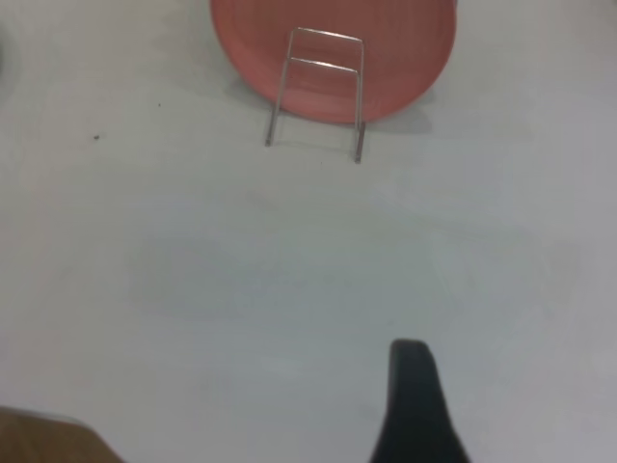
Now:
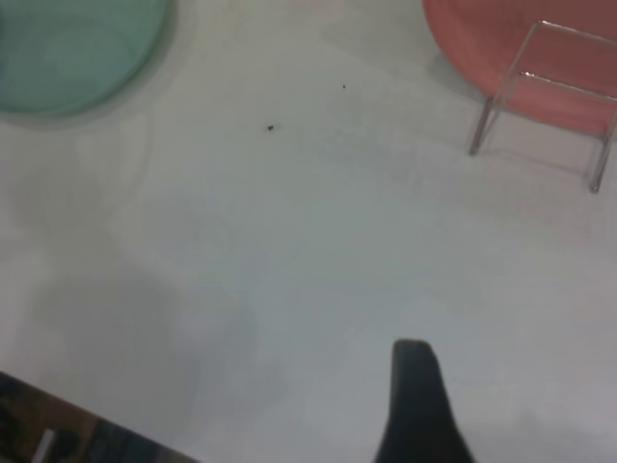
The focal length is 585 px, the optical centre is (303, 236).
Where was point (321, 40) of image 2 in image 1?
[136, 73]
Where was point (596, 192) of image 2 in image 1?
[359, 162]
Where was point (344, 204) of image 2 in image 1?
[170, 188]
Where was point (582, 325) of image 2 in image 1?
[363, 251]
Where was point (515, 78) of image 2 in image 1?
[290, 88]
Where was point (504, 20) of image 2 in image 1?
[276, 43]
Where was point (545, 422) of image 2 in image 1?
[347, 321]
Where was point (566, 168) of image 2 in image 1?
[336, 149]
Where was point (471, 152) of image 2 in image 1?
[266, 144]
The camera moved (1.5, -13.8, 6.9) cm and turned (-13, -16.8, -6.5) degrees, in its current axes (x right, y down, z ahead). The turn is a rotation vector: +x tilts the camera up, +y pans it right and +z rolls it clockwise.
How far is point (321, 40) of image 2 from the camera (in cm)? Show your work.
Match in image 1: (136, 73)
Lens distortion: small
Corrected for the turn = (136, 73) rotated by (13, 16.8, 6.5) degrees = (333, -84)
Shift in y = -84 − 40 = -124 px
Pixels from centre = -84 − 236 = -320 px
Depth = (focal length × move down − pixels from centre × move ahead) / shift = (585 × (-13.8) − (-320) × 6.9) / (-124) = (-8073 − (-2208)) / (-124) = -5865 / (-124) = 47.3 cm
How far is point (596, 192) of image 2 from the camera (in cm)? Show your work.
Match in image 1: (359, 162)
Lens distortion: small
Corrected for the turn = (359, 162) rotated by (13, 16.8, 6.5) degrees = (570, 27)
Shift in y = 27 − 192 = -165 px
Pixels from centre = 27 − 236 = -209 px
Depth = (focal length × move down − pixels from centre × move ahead) / shift = (585 × (-13.8) − (-209) × 6.9) / (-165) = (-8073 − (-1442.1)) / (-165) = -6630.9 / (-165) = 40.2 cm
